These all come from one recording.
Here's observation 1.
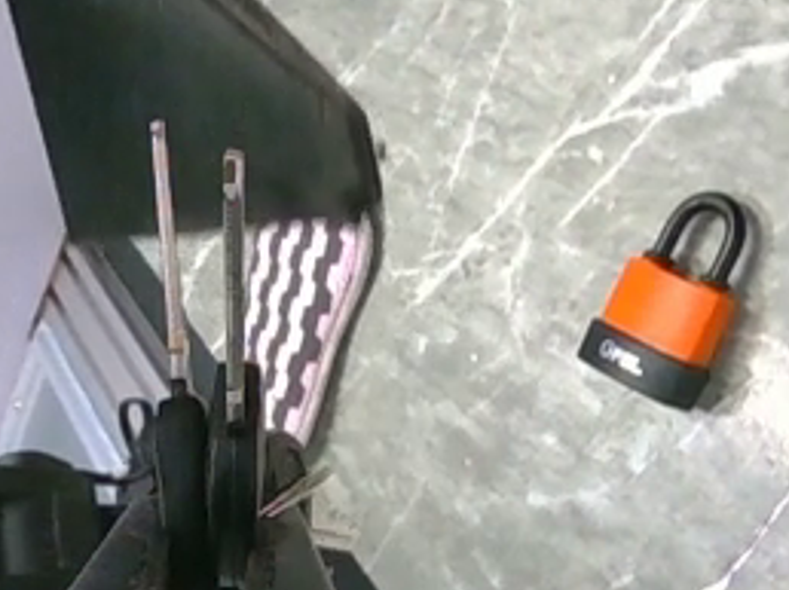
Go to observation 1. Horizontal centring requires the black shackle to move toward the left.
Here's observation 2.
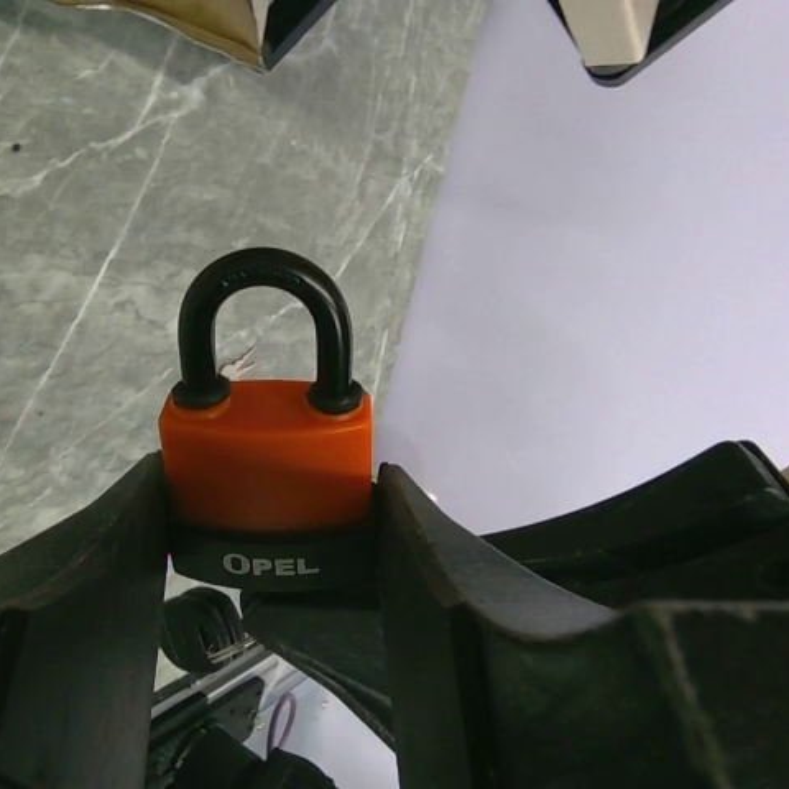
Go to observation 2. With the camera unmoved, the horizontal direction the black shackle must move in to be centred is right.
